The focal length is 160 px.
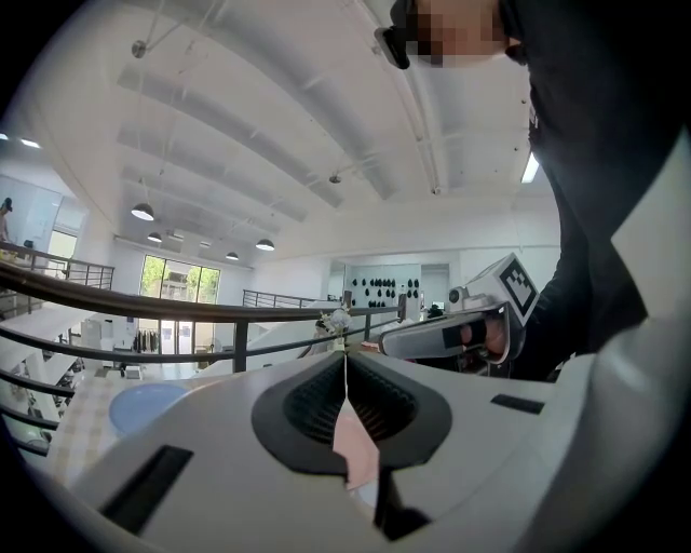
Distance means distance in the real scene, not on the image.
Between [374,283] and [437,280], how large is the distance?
2.275 m

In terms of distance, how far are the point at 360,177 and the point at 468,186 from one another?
2.276m

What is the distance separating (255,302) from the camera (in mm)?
6257

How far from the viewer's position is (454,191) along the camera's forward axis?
2859 mm

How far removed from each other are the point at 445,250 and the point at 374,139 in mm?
2427

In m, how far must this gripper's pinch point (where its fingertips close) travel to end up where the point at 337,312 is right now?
0.652

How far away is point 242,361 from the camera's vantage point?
2.208 feet

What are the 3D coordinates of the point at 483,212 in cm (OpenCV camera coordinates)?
(272.4, -118.5, 252.5)

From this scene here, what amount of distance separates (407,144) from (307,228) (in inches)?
149.70

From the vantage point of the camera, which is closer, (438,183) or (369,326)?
(369,326)

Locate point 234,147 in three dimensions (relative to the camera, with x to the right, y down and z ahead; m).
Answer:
(-2.187, -2.514, 2.428)

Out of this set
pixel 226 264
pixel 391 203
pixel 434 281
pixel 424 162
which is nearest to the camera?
pixel 424 162

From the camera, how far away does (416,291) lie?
4844mm

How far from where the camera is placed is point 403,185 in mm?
3284

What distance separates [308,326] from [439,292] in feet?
15.029

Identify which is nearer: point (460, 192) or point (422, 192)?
point (460, 192)

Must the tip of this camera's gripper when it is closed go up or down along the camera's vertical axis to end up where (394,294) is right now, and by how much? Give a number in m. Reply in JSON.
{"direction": "down", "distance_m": 0.656}

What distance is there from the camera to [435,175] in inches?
98.56

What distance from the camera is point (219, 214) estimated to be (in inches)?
166.85

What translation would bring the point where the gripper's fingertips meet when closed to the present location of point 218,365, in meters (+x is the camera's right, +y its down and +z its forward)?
(-1.624, 1.149, 1.522)

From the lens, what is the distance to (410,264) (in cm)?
502.9

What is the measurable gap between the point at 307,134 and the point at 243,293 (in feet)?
22.185

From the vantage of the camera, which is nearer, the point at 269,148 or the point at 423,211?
the point at 269,148

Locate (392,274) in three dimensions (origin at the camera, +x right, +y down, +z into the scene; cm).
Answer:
(161.1, 7.5, 530.5)

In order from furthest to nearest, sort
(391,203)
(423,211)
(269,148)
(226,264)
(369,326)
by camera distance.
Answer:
(226,264) > (391,203) > (423,211) > (269,148) > (369,326)

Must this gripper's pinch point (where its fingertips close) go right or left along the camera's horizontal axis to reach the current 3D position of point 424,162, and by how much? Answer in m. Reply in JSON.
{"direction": "right", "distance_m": 1.339}

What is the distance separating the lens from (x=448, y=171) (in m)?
2.478
